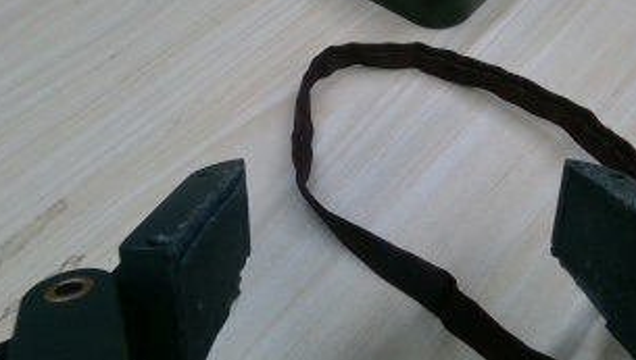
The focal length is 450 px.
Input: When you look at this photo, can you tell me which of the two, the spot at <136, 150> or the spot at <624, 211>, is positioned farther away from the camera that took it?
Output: the spot at <136, 150>
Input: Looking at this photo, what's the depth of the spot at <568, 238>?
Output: 0.092 m
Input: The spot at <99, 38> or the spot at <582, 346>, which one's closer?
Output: the spot at <582, 346>
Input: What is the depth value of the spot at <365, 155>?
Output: 0.182 m
